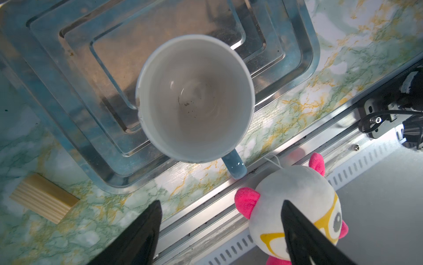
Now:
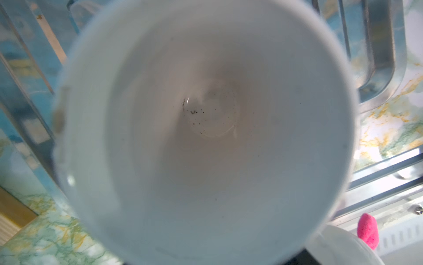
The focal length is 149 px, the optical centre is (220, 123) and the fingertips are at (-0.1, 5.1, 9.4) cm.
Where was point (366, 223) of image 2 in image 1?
[313, 157]
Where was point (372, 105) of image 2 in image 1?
[304, 78]
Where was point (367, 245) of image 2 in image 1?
[315, 171]
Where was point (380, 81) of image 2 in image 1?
[307, 61]
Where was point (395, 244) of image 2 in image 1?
[347, 177]
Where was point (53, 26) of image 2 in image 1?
[82, 59]
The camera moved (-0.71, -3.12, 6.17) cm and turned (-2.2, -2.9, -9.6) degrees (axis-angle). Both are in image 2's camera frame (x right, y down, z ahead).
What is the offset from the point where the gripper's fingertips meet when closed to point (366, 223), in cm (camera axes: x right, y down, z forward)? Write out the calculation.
In image 1: (313, 157)
Lens distortion: small
Without the rotation = (313, 157) rotated by (2.2, 2.9, 9.6) degrees = (316, 168)
Disparity in y = 168 − 223 = -55 px
Pixels from centre = 168 − 123 = 45 px
Depth = (focal length × move down − pixels from centre × move ahead) ÷ disparity = (149 × (-3.12) − 45 × 6.17) ÷ (-55) = (-464.88 − 277.65) ÷ (-55) = -742.53 ÷ (-55) = 13.5 cm
Right of the camera ≈ 13.2 cm
Down from the camera ≈ 8.7 cm
From the fingertips = (right, down, depth) − fingertips = (13.2, 8.7, 13.5) − (-0.1, 5.1, 9.4) = (13.3, 3.6, 4.1) cm
If I closed now, would that point be between the fingertips? no
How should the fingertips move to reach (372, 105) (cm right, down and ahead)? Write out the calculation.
In image 1: (304, 78)
Lens distortion: small
Without the rotation = (304, 78) rotated by (2.2, 2.9, 9.6) degrees = (322, 86)
Disparity in x = 322 − 372 = -50 px
Pixels from centre = 322 − 220 = 102 px
Depth = (focal length × move right − pixels from centre × move ahead) ÷ disparity = (149 × (-0.71) − 102 × 6.17) ÷ (-50) = (-105.79 − 629.34) ÷ (-50) = -735.13 ÷ (-50) = 14.7 cm
Right of the camera ≈ 15.1 cm
Down from the camera ≈ -1.6 cm
From the fingertips = (right, down, depth) − fingertips = (15.1, -1.6, 14.7) − (-0.1, 5.1, 9.4) = (15.2, -6.7, 5.3) cm
If I closed now, would that point be between the fingertips? no
